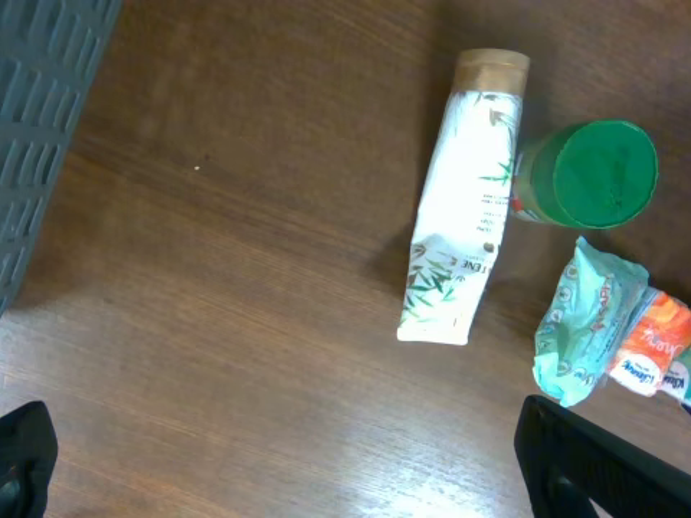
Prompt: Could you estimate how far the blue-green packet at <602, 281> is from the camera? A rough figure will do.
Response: 34 cm.

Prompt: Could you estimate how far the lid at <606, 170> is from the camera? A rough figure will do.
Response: 28 cm.

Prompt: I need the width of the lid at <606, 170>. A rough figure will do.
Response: 6 cm.

